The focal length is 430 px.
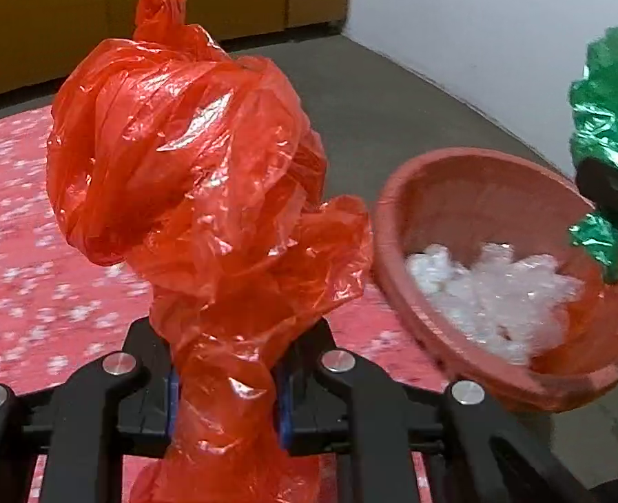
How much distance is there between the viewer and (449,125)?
144.1 centimetres

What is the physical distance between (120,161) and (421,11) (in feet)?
5.90

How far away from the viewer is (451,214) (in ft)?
1.48

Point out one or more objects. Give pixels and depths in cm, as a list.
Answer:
- crumpled red bag [191,168]: 7.8 cm

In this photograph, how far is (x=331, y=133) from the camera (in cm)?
132.5

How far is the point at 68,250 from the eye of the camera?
0.881ft

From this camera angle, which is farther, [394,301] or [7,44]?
[7,44]

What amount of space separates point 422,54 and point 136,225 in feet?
5.96

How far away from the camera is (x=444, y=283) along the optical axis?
422 mm

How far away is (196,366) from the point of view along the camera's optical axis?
0.268 ft

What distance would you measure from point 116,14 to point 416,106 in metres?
1.19

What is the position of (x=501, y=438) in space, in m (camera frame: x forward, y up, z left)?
(0.065, -0.034, -0.035)

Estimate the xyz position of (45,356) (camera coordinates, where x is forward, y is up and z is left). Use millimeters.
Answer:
(213, -69, 151)

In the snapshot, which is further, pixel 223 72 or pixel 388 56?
pixel 388 56

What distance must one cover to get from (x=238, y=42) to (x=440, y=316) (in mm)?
1815

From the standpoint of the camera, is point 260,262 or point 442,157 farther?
point 442,157

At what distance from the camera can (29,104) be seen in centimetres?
126.6

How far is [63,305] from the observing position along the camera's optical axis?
0.784 ft
